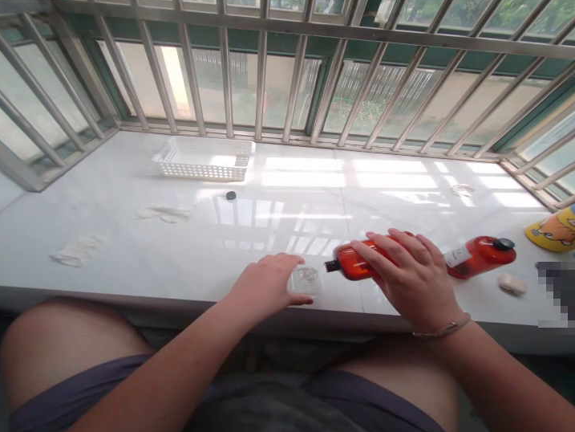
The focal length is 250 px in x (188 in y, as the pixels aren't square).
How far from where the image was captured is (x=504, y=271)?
0.583 metres

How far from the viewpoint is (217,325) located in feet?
1.110

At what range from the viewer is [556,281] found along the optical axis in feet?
1.863

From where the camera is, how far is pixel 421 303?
13.39 inches

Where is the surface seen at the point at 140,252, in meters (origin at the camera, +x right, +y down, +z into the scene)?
(-0.309, 0.097, 0.520)

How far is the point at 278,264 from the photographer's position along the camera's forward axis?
0.411m

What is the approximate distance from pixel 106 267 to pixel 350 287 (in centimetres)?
48.0

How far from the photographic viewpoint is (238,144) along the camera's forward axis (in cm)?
73.5

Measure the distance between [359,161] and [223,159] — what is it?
44.6 centimetres

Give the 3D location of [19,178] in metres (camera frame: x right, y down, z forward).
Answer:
(-0.628, -0.117, 0.540)

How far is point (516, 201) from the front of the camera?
2.642 feet

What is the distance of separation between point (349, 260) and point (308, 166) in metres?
0.476

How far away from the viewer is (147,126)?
807 millimetres

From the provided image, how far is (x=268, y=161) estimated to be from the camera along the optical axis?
77.0cm

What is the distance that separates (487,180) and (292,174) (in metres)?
0.646

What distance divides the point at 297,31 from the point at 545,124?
0.859 metres

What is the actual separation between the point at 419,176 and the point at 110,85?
108.0cm

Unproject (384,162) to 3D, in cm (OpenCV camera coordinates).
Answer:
(32.8, -24.1, 83.1)
